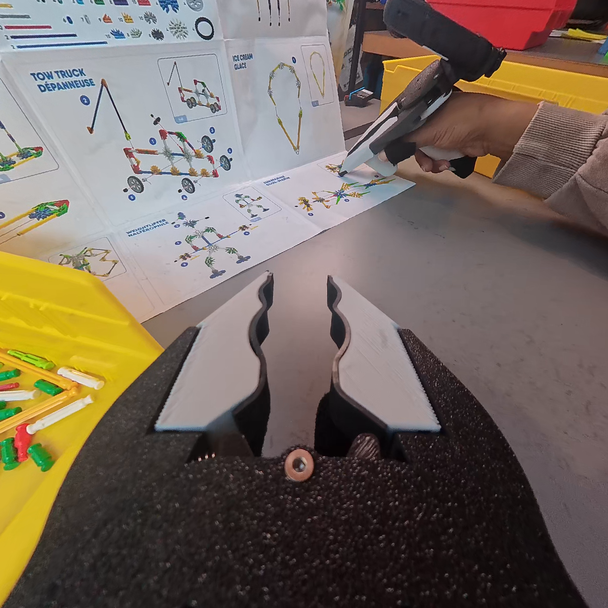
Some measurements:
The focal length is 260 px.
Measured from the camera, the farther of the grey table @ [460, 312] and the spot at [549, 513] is the grey table @ [460, 312].
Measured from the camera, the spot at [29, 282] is 111 mm away.
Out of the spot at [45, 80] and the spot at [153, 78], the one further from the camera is the spot at [153, 78].
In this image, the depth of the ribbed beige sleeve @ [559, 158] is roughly 251 mm.
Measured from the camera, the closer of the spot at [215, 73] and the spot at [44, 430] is the spot at [44, 430].
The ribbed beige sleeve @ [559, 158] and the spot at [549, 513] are 305 mm apart.
